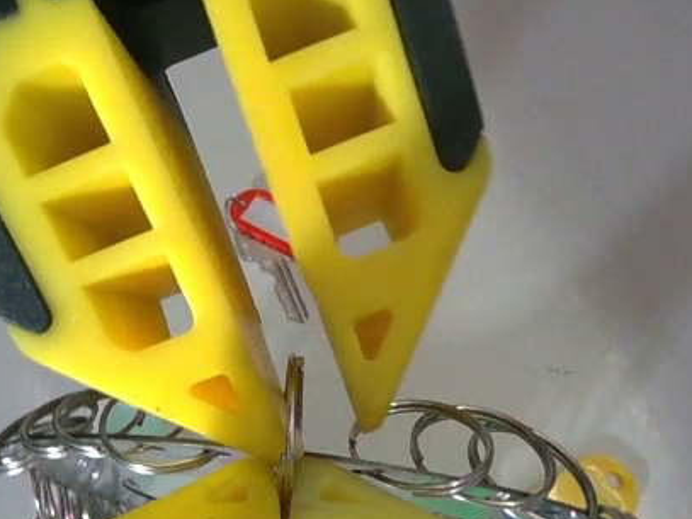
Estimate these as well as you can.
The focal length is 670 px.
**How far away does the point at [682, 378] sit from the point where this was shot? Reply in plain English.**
From the viewpoint of this photo, the point at [682, 378] is 10.0 inches away.

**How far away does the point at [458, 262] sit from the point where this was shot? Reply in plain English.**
From the viewpoint of this photo, the point at [458, 262] is 11.0 inches away.

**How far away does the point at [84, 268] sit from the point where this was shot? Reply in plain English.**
From the viewpoint of this photo, the point at [84, 268] is 3.1 inches away.

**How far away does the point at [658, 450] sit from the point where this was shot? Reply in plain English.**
From the viewpoint of this photo, the point at [658, 450] is 9.4 inches away.

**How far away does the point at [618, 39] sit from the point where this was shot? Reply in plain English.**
From the viewpoint of this photo, the point at [618, 39] is 13.6 inches away.

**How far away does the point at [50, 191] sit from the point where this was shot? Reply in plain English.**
From the viewpoint of this photo, the point at [50, 191] is 3.0 inches away.

